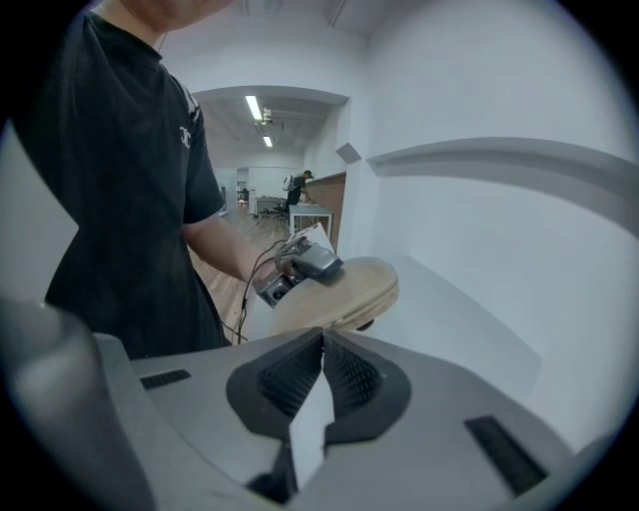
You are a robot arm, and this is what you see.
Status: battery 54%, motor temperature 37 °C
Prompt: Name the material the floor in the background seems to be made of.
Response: Wood or wood-look planks

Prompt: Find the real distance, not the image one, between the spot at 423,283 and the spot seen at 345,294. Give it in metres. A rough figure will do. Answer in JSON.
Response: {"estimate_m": 0.8}

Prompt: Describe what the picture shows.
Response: A gripper with dark, textured fingers is in the foreground, while a person in a black T-shirt stands beside a round, pale stool or small table in a white-walled room, with another person farther back.

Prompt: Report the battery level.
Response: The battery level is 54%.

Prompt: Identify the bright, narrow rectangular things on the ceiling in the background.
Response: They are ceiling lights.

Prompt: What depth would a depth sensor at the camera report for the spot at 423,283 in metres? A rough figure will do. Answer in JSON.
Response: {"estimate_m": 0.7}

